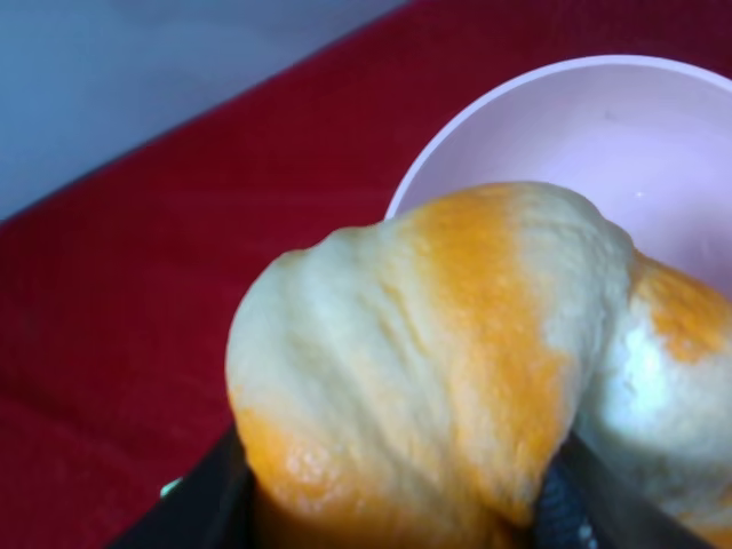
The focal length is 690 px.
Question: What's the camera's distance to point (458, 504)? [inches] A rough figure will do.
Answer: 3 in or so.

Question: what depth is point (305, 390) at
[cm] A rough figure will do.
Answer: 9 cm or so.

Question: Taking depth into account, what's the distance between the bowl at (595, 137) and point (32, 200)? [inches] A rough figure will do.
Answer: Just about 11 in.

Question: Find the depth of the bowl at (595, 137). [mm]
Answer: Around 267 mm.

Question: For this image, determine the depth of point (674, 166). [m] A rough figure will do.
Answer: Around 0.26 m.

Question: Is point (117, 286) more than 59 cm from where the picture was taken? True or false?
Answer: False

